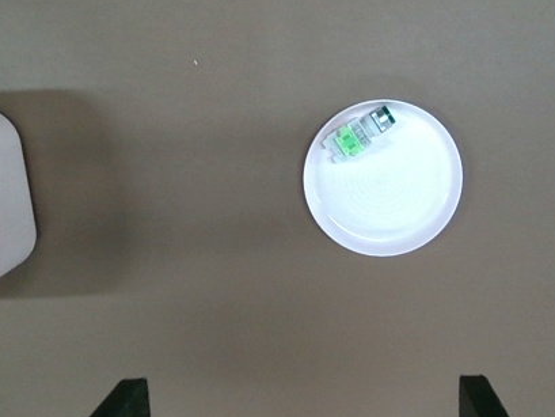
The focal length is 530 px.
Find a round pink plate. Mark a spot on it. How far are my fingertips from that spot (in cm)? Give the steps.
Where the fingertips would meet: at (305, 386), depth ~ 16.4 cm
Round pink plate: at (425, 200), depth ~ 63.2 cm
Forward = object depth - fingertip depth = 63.2 - 16.4 = 46.8 cm
Right of the fingertips ~ 11.4 cm
Down from the fingertips ~ -5.3 cm
Distance = sqrt(forward**2 + right**2 + down**2) = sqrt(46.8**2 + 11.4**2 + (-5.3)**2) = 48.5 cm
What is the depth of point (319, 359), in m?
0.678
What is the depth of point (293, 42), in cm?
60.1
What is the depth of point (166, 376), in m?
0.688
